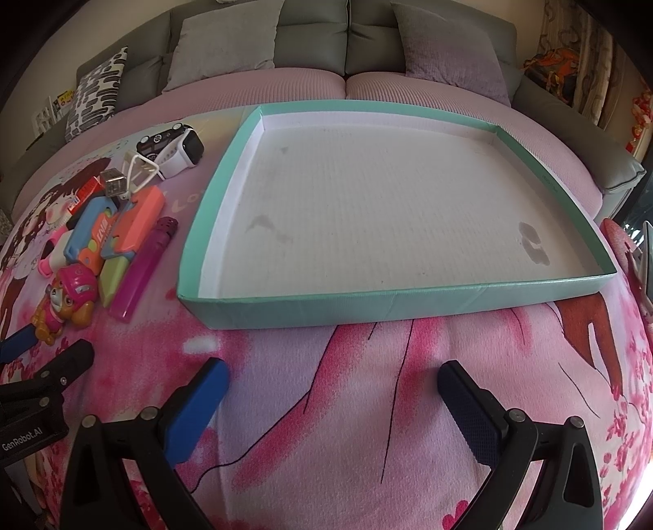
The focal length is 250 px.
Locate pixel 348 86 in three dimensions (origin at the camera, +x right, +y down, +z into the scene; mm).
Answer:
(50, -567, 535)

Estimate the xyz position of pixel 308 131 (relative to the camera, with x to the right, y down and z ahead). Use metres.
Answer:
(-0.023, -0.160, 0.221)

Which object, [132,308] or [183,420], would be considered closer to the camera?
[183,420]

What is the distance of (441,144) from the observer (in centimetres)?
21.7

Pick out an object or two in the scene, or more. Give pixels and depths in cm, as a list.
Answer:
- lighter (143, 269): 12.4 cm
- tray (400, 304): 9.7 cm

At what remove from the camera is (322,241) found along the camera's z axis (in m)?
0.140

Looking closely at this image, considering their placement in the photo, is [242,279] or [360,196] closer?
[242,279]

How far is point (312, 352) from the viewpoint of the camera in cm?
10.9

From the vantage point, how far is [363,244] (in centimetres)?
13.9

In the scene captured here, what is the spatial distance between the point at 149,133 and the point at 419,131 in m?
0.412

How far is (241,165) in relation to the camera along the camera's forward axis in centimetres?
17.3

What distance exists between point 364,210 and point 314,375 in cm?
10.4

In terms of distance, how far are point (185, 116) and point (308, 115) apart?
11.99 inches

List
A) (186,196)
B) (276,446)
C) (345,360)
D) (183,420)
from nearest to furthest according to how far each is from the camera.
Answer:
(183,420)
(276,446)
(345,360)
(186,196)

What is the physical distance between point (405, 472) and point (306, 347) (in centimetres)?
7.2

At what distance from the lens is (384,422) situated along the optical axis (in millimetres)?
93

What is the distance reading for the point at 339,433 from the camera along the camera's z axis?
3.56 inches

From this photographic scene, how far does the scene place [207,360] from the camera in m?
0.096
